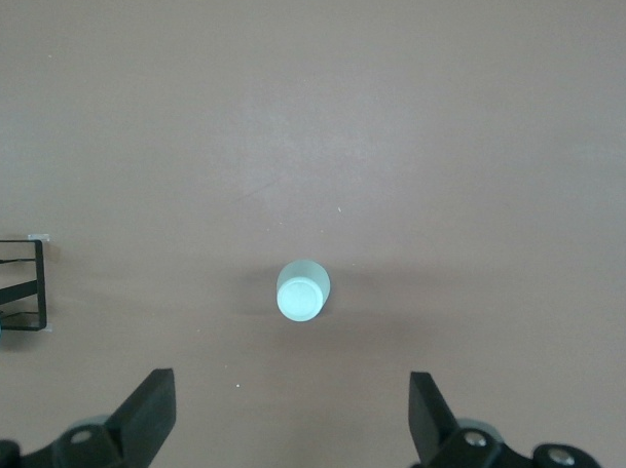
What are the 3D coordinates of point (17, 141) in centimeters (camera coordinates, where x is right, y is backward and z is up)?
(-41.6, -56.7, 13.1)

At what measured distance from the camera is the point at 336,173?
21.88 inches

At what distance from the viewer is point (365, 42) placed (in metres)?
0.539

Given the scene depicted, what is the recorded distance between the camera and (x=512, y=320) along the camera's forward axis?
566 mm

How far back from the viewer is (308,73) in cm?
54.5

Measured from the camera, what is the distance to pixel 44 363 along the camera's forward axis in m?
0.595

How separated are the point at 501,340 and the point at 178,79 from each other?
1.933 feet

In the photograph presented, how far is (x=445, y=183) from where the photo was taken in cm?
55.2

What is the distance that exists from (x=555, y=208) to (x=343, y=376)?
0.386 metres

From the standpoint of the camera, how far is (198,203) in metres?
0.566

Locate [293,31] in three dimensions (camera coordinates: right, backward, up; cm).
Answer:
(-2.6, -54.0, 27.6)

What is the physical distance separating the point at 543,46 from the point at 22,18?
0.712 meters

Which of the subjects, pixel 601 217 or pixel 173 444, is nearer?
pixel 601 217

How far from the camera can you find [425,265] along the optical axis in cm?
56.3

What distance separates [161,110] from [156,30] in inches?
4.24

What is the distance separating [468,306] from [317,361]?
0.766ft

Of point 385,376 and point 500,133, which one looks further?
point 385,376

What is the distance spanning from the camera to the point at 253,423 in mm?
593

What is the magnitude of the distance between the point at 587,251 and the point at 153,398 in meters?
0.613

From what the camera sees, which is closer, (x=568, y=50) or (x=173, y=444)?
(x=568, y=50)

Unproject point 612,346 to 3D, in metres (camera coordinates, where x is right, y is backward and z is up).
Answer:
(0.437, -0.564, -0.164)
